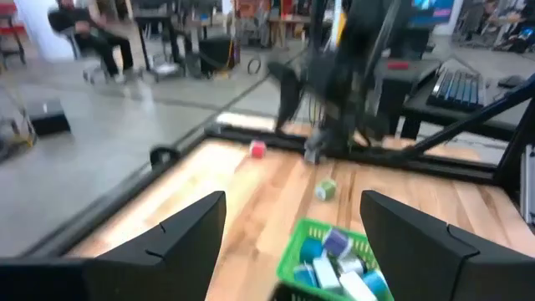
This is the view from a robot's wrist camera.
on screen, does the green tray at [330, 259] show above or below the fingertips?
Below.
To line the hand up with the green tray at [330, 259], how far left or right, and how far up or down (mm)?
Right by 75mm; down by 219mm.
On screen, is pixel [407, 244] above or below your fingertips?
Below.
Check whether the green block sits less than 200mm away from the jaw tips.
No.
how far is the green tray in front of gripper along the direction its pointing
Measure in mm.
213mm.
